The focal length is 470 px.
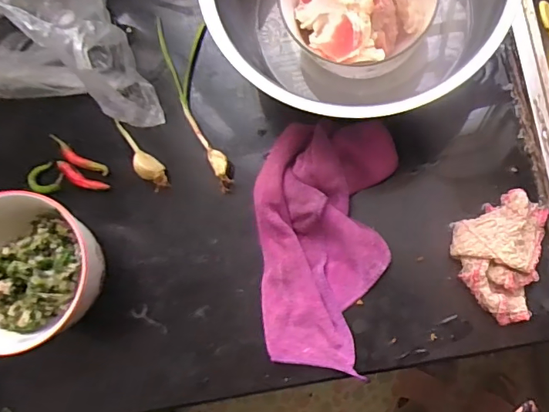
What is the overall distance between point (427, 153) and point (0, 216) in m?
0.387

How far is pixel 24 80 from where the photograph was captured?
520mm

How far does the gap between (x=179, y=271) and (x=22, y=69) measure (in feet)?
0.811

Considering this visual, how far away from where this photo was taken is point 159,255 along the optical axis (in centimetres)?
47.6

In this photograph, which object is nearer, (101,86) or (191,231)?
(101,86)

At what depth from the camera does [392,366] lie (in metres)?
0.408

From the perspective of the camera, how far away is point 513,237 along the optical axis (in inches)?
14.80

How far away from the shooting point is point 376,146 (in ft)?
1.396

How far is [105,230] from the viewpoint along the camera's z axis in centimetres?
49.1

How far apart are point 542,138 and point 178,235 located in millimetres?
362

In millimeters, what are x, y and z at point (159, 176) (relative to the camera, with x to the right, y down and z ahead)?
(-108, -28, 489)

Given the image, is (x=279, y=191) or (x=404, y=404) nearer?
(x=279, y=191)

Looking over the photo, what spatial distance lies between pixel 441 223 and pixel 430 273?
1.91 inches

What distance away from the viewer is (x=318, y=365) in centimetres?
41.3

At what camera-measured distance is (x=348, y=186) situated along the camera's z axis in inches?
16.83

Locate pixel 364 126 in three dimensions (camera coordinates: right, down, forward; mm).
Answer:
(82, -71, 417)

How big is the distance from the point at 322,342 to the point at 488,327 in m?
0.151

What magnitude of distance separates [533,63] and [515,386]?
0.903 m

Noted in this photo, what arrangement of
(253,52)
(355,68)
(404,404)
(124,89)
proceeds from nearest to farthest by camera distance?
(355,68) < (253,52) < (124,89) < (404,404)

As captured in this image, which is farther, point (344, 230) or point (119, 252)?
point (119, 252)

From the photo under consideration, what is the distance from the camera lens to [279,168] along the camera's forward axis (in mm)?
423

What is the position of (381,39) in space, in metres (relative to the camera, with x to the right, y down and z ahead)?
(0.098, -0.150, 0.419)

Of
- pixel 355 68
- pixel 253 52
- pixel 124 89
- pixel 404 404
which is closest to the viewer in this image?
pixel 355 68
